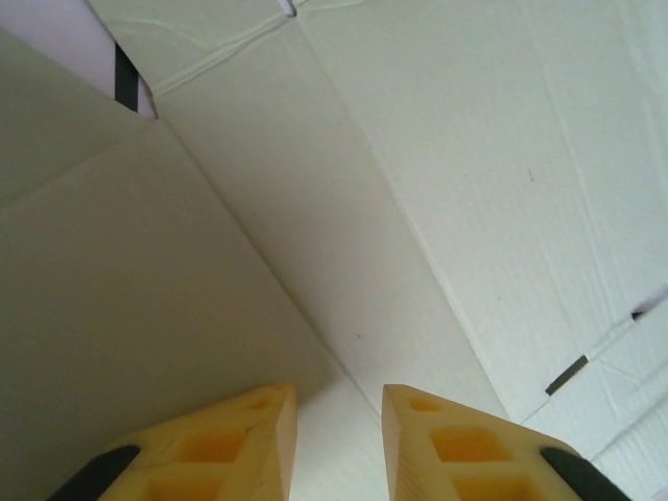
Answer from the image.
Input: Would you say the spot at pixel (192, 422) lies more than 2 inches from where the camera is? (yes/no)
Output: yes
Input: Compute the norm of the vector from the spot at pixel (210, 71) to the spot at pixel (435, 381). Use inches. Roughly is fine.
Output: Approximately 4 inches.
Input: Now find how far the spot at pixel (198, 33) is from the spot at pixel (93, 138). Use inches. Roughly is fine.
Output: It comes to 1 inch.
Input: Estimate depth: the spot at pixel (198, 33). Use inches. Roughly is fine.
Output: I'd say 3 inches.
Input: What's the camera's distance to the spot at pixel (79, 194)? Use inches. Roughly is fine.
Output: It's 3 inches away.
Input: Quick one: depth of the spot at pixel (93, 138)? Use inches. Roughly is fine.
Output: Roughly 3 inches.
